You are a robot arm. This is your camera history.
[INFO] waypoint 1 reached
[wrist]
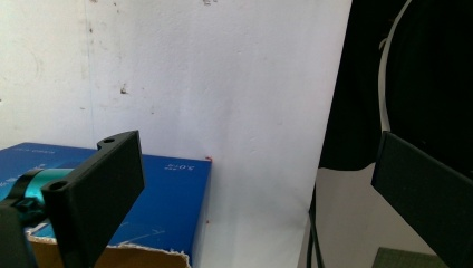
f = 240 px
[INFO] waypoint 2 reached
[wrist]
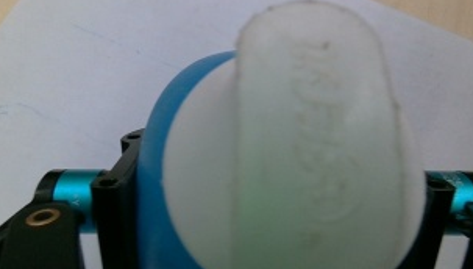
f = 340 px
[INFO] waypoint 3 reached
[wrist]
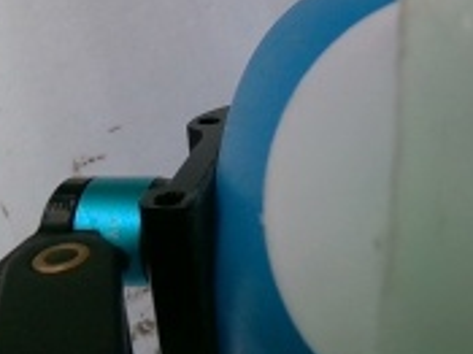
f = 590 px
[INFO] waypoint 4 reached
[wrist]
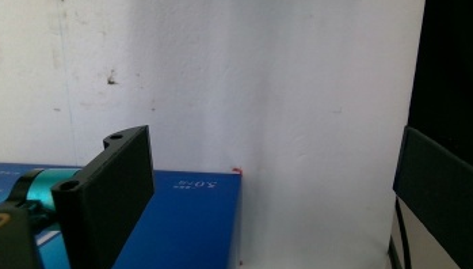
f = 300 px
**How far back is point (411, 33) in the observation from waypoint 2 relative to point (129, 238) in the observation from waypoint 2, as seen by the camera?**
about 188 mm

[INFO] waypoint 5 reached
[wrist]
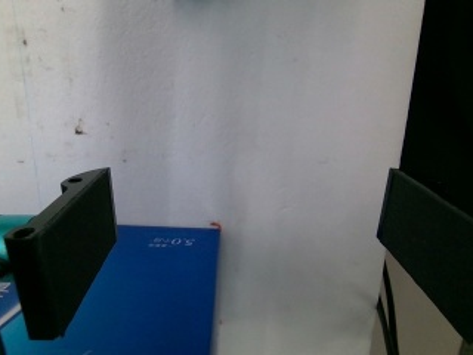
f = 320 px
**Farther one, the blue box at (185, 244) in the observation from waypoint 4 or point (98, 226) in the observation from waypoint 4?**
the blue box at (185, 244) in the observation from waypoint 4

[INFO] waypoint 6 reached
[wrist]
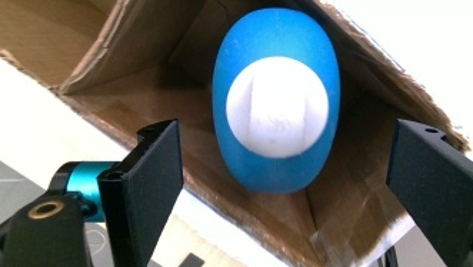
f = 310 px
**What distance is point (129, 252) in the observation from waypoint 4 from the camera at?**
about 154 mm

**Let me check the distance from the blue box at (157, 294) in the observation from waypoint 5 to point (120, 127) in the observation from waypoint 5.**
about 137 mm

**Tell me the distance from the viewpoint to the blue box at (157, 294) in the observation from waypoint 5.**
about 178 mm

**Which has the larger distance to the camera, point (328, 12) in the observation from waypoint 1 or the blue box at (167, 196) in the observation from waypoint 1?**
point (328, 12) in the observation from waypoint 1

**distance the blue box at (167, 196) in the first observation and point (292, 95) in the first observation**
about 186 mm

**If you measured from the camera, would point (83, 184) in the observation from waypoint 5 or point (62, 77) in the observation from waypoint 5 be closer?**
point (83, 184) in the observation from waypoint 5

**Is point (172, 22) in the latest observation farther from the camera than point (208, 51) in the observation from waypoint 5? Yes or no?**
no

